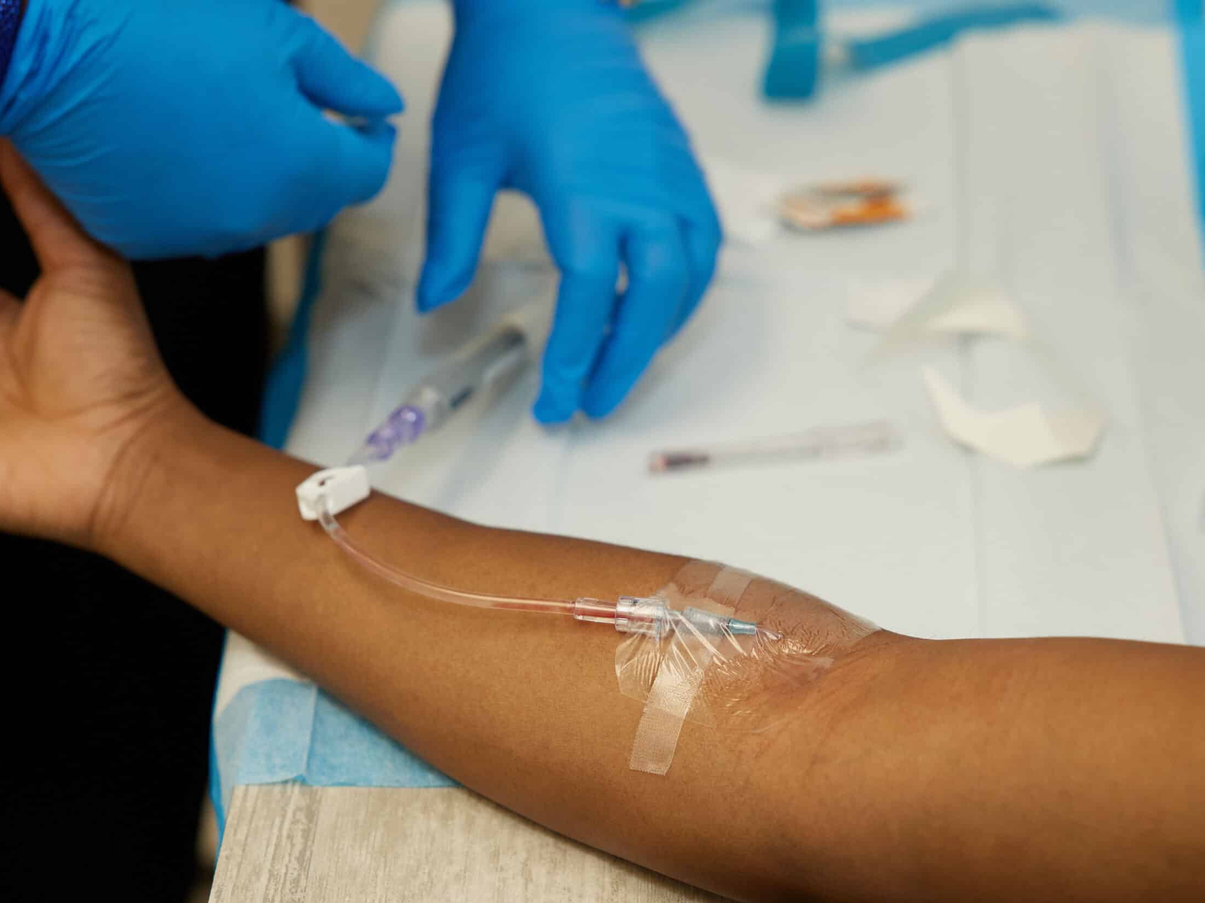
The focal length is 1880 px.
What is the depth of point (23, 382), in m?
0.716
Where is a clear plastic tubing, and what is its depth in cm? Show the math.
Pixel: (578, 608)
Endpoints: (323, 529), (767, 634)
Apparent size = sqrt((767 - 323)^2 + (634 - 529)^2) = 456 px
Physical size: about 14.4 cm
Depth = focal length * physical size / apparent size = 1880 * 14.4 / 456 = 59.4 cm
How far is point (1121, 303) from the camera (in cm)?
75.7
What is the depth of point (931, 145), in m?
0.848
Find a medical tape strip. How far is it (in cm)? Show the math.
Pixel: (680, 659)
Endpoints: (642, 770), (714, 564)
Apparent size = sqrt((714 - 642)^2 + (770 - 564)^2) = 218 px
Physical size: about 6.7 cm
Depth = focal length * physical size / apparent size = 1880 * 6.7 / 218 = 57.8 cm
